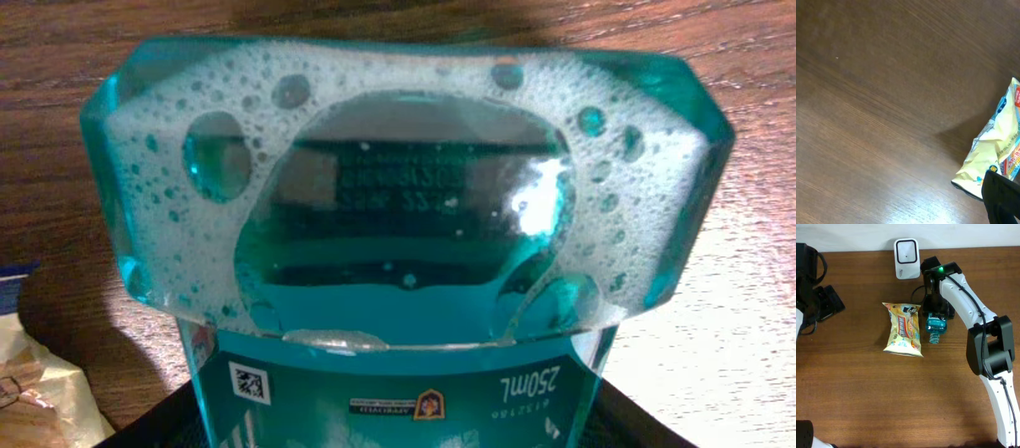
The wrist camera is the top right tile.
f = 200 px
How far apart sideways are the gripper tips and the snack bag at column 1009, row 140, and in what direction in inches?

Right 7.8 inches

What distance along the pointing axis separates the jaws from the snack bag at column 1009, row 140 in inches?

7.7 inches

